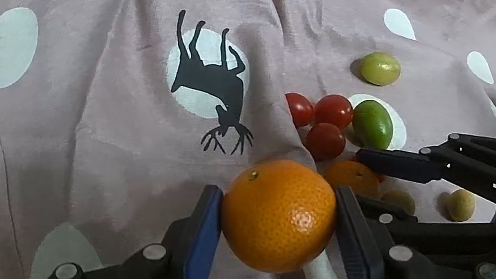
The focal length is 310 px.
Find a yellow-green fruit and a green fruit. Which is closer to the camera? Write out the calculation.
Yellow-green fruit: pixel (460, 201), depth ≈ 21.9 cm
Green fruit: pixel (371, 118), depth ≈ 24.3 cm
Compare the depths: 21.9 < 24.3
Answer: yellow-green fruit
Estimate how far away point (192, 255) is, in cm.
7.8
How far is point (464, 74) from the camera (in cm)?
35.2
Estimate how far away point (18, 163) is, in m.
0.149
